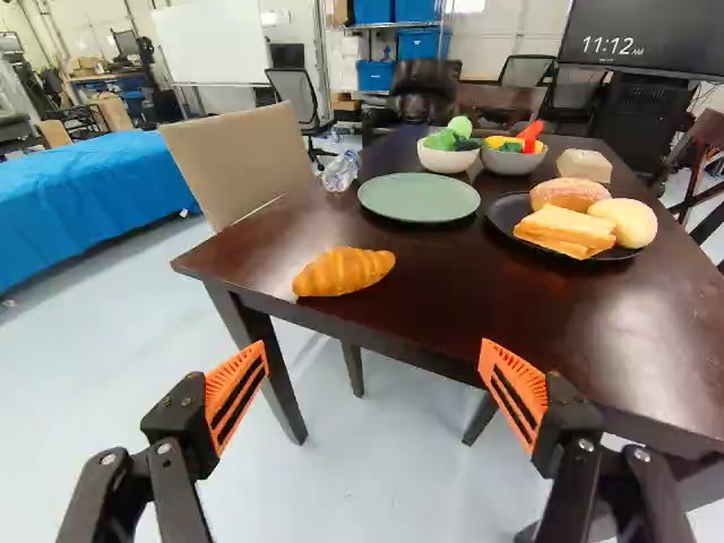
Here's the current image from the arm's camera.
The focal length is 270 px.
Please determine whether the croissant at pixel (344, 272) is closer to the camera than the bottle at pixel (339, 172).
Yes.

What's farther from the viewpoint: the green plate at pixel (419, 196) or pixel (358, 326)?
The green plate at pixel (419, 196).

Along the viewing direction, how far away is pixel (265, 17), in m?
Around 3.407 metres.

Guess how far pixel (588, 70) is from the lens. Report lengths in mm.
Around 2468 millimetres.

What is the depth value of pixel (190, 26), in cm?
Around 345.0 centimetres.

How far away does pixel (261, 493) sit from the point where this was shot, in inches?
Around 30.0 inches.

